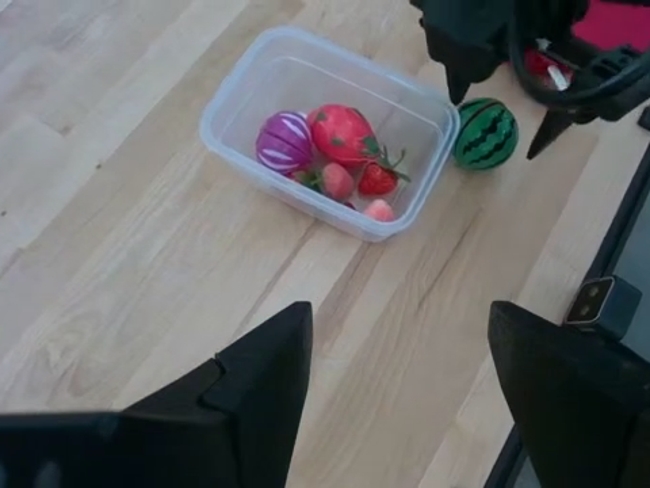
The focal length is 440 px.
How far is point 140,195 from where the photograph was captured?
40.1 centimetres

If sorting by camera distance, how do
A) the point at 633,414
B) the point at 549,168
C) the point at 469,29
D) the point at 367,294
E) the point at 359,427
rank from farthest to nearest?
the point at 549,168, the point at 367,294, the point at 359,427, the point at 469,29, the point at 633,414

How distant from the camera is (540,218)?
15.24 inches

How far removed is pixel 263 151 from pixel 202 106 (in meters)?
0.108

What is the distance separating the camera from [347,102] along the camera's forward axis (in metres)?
0.382

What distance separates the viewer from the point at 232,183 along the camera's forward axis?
0.403 m

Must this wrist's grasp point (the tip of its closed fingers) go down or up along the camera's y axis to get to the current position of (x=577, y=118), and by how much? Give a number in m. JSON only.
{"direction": "up", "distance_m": 0.098}

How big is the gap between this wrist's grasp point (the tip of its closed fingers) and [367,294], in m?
0.265

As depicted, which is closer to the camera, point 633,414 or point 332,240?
point 633,414

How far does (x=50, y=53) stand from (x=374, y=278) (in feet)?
1.235

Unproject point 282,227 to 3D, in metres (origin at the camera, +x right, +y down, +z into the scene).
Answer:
(-0.036, -0.015, 0.390)

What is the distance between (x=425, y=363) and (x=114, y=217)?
29.4 centimetres

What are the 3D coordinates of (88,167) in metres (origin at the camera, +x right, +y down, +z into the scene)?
(-0.209, -0.068, 0.409)

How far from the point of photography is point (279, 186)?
1.037ft

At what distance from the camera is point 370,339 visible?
361mm

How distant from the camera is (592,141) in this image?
0.409m

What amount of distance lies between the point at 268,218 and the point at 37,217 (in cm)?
19.7

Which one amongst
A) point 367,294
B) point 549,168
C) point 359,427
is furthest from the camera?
point 549,168

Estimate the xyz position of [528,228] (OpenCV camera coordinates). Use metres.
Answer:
(0.187, -0.014, 0.385)

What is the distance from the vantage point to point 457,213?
1.281ft

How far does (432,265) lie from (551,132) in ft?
0.470

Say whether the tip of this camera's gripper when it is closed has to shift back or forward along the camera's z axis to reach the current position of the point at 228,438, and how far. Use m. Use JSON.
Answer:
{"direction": "back", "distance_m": 0.049}

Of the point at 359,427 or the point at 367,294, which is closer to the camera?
the point at 359,427

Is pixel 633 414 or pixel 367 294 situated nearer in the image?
pixel 633 414

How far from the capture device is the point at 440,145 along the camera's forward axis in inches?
12.48

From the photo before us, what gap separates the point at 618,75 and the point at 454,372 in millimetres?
241

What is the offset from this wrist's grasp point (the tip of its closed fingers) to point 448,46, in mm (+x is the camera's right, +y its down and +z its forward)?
(52, -135, 141)
